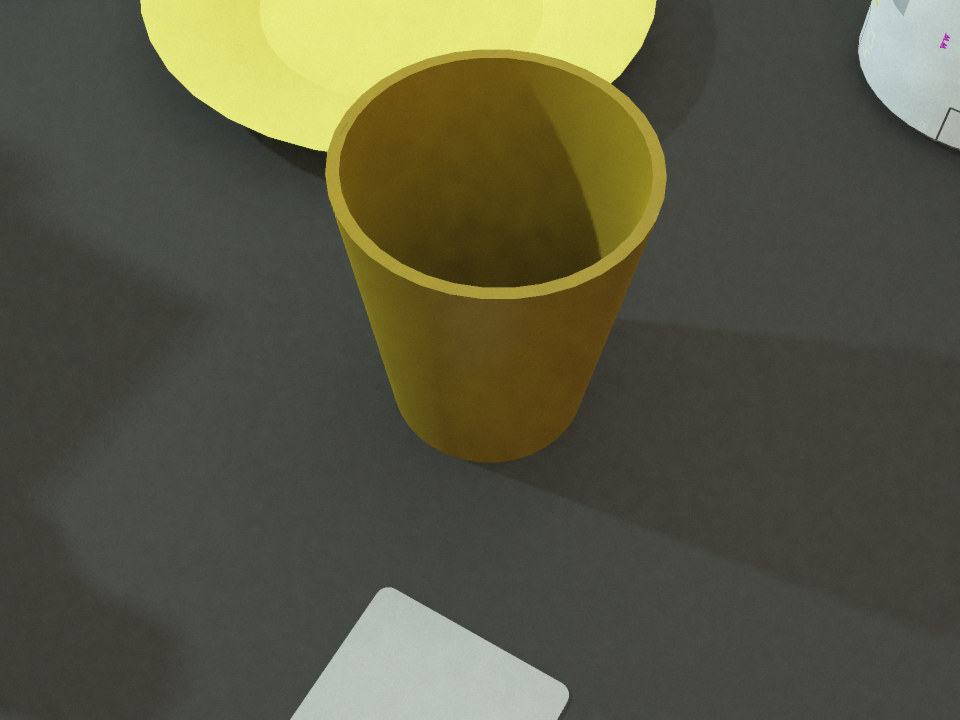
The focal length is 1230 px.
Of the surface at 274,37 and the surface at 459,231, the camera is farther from the surface at 274,37.
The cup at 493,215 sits 33.0 centimetres from the camera.
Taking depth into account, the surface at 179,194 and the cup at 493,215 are 11.2 centimetres apart.
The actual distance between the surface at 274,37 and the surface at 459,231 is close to 13.2 centimetres.
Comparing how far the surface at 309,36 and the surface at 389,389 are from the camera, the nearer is the surface at 389,389.
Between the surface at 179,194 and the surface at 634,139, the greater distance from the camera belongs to the surface at 179,194.
